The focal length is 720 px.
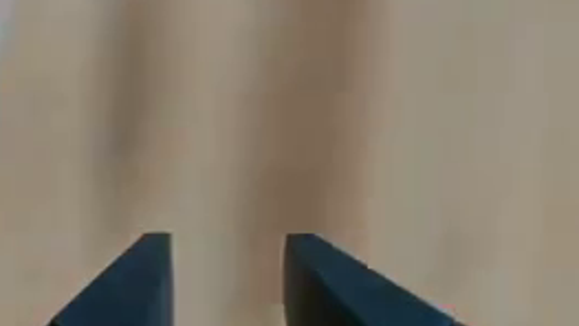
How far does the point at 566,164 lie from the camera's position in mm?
264

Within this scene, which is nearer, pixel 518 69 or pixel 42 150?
pixel 42 150

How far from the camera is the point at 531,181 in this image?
26.3cm

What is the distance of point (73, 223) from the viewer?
0.758 ft

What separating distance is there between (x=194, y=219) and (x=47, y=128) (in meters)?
0.058

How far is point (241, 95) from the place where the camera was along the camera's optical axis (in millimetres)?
236

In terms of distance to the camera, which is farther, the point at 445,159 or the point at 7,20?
the point at 445,159

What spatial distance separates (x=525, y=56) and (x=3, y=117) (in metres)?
0.174

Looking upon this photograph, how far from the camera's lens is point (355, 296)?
85mm

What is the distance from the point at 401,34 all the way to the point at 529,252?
90 millimetres

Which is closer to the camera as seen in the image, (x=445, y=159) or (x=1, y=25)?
(x=1, y=25)

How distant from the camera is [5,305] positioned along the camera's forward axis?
23.1cm

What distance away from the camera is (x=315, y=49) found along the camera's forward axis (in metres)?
0.239

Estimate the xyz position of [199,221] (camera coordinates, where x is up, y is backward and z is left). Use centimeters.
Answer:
(-2.0, -24.0, 3.1)

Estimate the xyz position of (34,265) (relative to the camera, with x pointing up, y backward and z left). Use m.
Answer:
(-0.035, -0.231, 0.086)

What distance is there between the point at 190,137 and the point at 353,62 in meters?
0.059

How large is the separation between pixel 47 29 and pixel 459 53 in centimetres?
13.6

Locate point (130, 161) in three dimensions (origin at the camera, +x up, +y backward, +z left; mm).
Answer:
(0, -231, 53)

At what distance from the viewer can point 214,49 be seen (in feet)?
0.759

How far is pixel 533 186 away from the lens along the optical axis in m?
0.263

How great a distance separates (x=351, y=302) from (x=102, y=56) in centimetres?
16.4
